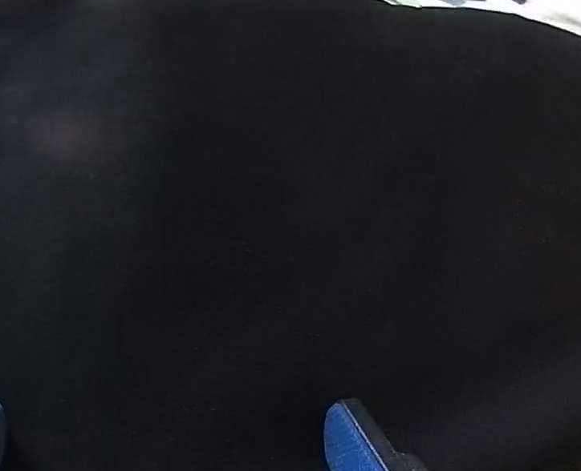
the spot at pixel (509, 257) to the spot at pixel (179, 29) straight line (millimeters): 137
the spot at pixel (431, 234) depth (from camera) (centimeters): 15
